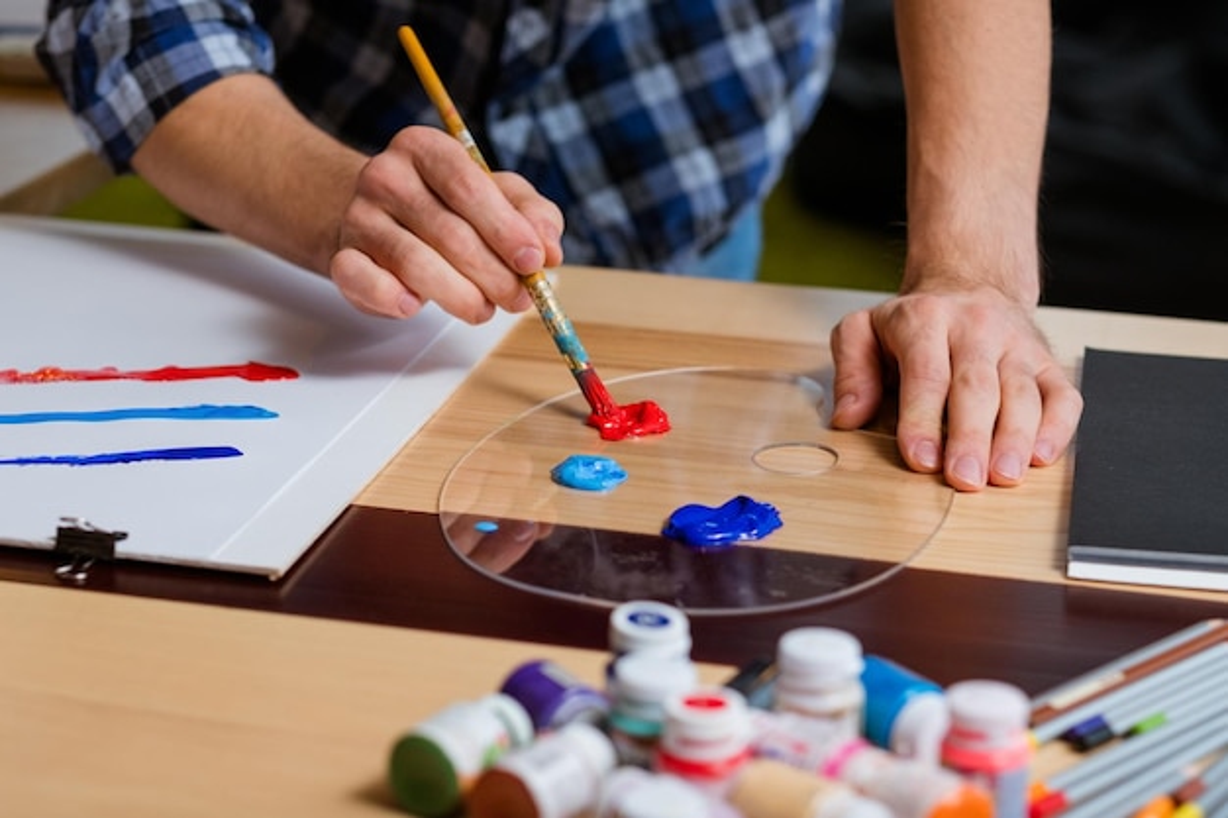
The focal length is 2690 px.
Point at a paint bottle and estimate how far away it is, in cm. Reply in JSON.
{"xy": [644, 701], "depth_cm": 121.3}
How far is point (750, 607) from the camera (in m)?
1.41
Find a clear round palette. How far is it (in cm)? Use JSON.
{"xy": [683, 469], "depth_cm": 157.7}
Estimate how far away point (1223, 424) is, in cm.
161.9
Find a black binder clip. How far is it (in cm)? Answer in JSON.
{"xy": [83, 548], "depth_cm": 147.0}
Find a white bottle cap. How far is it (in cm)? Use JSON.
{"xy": [650, 628], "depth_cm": 126.8}
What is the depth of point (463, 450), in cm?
161.9
